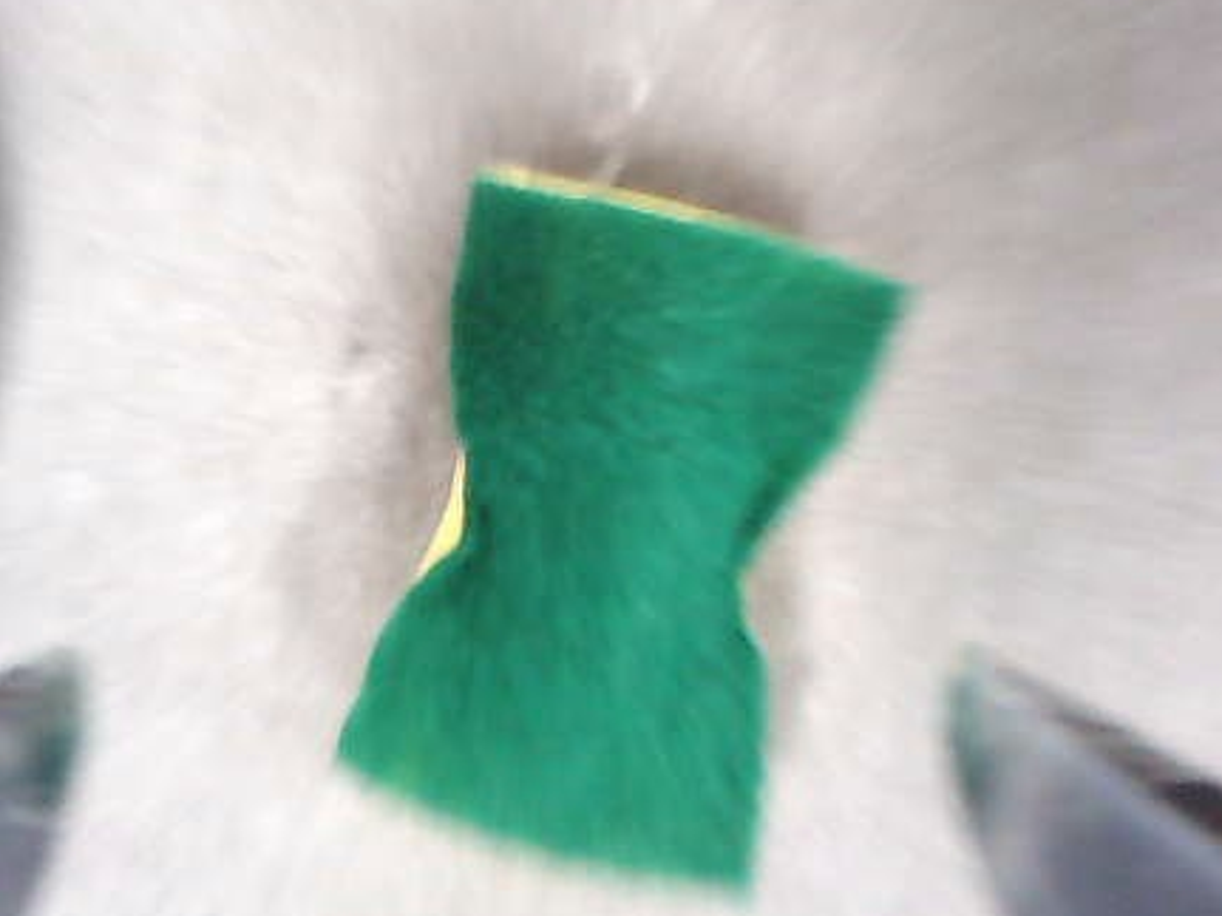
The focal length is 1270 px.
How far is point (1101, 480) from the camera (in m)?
0.22
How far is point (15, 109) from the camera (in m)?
0.22
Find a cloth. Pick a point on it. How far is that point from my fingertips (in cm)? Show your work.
Where the fingertips would meet: at (517, 679), depth ≈ 13.4 cm
Cloth: at (625, 517), depth ≈ 18.8 cm
Ahead = object depth - fingertip depth = 18.8 - 13.4 = 5.4 cm
Right of the fingertips ≈ 1.6 cm
Down from the fingertips ≈ -1.3 cm
Distance = sqrt(ahead^2 + right^2 + down^2) = sqrt(5.4^2 + 1.6^2 + (-1.3)^2) = 5.8 cm
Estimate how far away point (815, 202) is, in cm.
21.7
